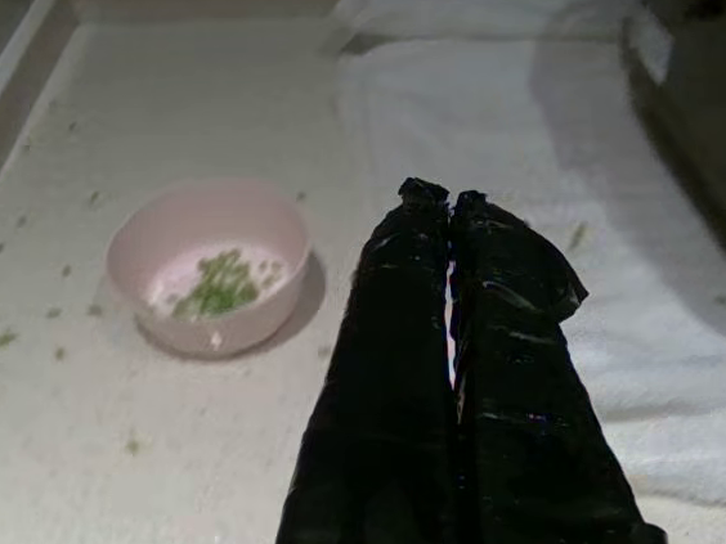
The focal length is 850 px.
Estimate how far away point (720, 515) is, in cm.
40.4
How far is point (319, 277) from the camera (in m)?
0.53
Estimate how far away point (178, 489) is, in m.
0.43
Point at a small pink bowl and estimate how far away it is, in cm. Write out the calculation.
Pixel: (207, 216)
Edges: (138, 321), (295, 206)
Size in the image = sqrt((295 - 138)^2 + (321 - 206)^2) = 195 px
True size ≈ 11.9 cm
Depth = focal length * true size / size in the image = 850 * 11.9 / 195 = 51.9 cm
